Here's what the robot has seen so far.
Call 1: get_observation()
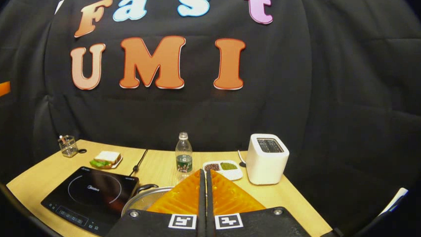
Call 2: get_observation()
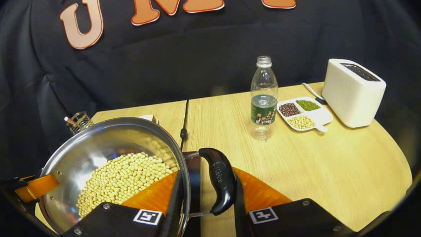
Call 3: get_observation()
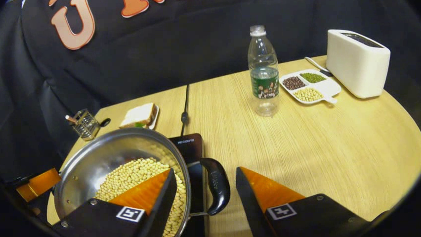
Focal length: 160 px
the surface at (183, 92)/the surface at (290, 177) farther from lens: The surface at (183, 92)
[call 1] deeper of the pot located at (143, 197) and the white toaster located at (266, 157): The white toaster
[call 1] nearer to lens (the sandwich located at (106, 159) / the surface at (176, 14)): The sandwich located at (106, 159)
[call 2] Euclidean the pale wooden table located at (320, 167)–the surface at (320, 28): 69.5 cm
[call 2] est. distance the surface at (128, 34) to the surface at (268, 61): 54.8 cm
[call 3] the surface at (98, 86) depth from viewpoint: 63.4 cm
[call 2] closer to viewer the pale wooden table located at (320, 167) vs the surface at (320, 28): The pale wooden table located at (320, 167)
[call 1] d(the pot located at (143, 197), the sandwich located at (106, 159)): 33.0 cm
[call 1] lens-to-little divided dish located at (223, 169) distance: 62.9 cm
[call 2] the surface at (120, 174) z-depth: 19.2 cm
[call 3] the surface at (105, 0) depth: 35.0 cm
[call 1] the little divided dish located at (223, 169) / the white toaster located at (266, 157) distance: 20.8 cm
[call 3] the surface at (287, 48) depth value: 57.6 cm
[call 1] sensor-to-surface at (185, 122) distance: 85.8 cm
